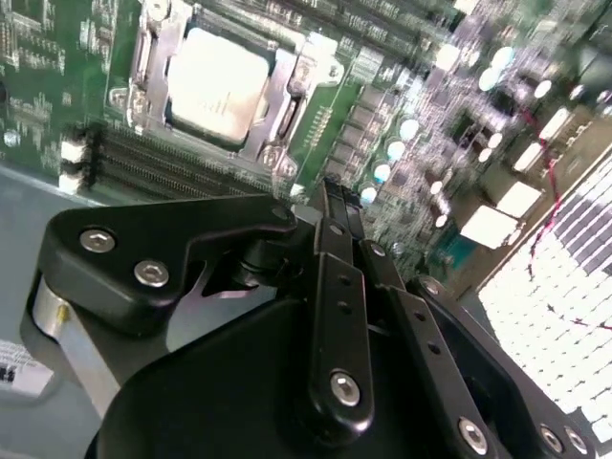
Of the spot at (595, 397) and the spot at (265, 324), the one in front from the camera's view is the spot at (265, 324).
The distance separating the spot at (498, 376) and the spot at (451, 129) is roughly 136 mm.
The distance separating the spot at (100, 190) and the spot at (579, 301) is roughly 242 mm.
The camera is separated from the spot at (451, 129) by 192 mm.
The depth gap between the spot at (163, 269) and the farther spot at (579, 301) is 71 mm.
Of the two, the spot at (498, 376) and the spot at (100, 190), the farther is the spot at (100, 190).
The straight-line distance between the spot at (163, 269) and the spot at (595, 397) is 145 mm.
